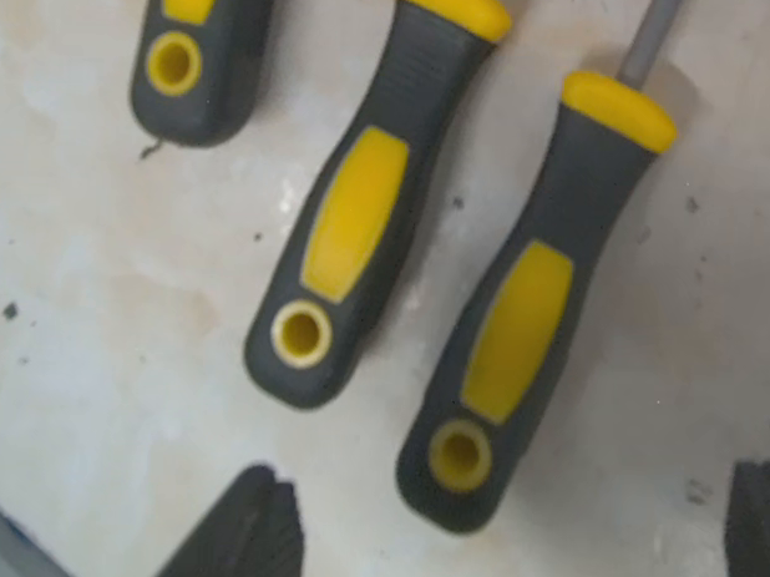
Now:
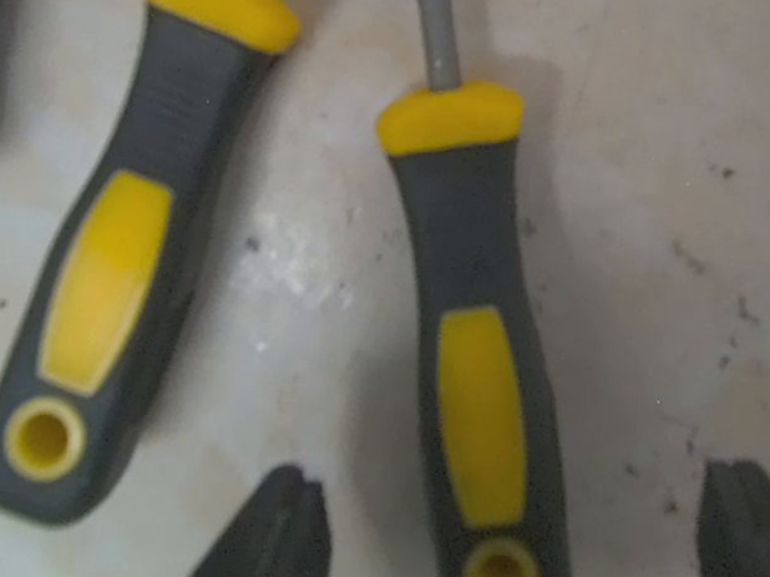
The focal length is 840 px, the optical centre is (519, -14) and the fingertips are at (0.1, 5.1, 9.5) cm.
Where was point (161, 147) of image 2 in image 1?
[402, 110]
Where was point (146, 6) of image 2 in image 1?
[396, 0]
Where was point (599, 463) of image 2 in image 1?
[746, 419]
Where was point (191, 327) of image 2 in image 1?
[412, 258]
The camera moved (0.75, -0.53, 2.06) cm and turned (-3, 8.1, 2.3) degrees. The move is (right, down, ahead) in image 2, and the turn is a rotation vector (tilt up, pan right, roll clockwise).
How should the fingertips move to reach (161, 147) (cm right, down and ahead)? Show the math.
In image 1: (402, 110)
Lens distortion: small
Corrected for the turn = (402, 110) rotated by (3, -8.1, -2.3) degrees = (283, 75)
Shift in x = 283 - 161 = 122 px
Pixels from centre = 283 - 519 = -236 px
Depth = (focal length × move right - pixels from centre × move ahead) / shift = (840 × 0.75 - (-236) × 2.06) / 122 = (630 - (-486.16)) / 122 = 1116.16 / 122 = 9.1 cm
Right of the camera ≈ -3.9 cm
Down from the camera ≈ 1.6 cm
From the fingertips = (right, down, depth) - fingertips = (-3.9, 1.6, 9.1) - (0.1, 5.1, 9.5) = (-4.0, -3.5, -0.4) cm
Would the fingertips close on that exact spot? no
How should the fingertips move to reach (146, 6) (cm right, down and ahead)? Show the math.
In image 1: (396, 0)
Lens distortion: small
Corrected for the turn = (396, 0) rotated by (3, -8.1, -2.3) degrees = (271, -37)
Shift in x = 271 - 146 = 125 px
Pixels from centre = 271 - 519 = -248 px
Depth = (focal length × move right - pixels from centre × move ahead) / shift = (840 × 0.75 - (-248) × 2.06) / 125 = (630 - (-510.88)) / 125 = 1140.88 / 125 = 9.1 cm
Right of the camera = (x - centre x) × depth / focal length = (146 - 519) × 9.1 / 840 = -4.0 cm
Down from the camera = (y - centre y) × depth / focal length = (6 - (-14)) × 9.1 / 840 = 0.2 cm
From the fingertips = (right, down, depth) - fingertips = (-4.0, 0.2, 9.1) - (0.1, 5.1, 9.5) = (-4.1, -4.9, -0.4) cm
Would the fingertips close on that exact spot? no
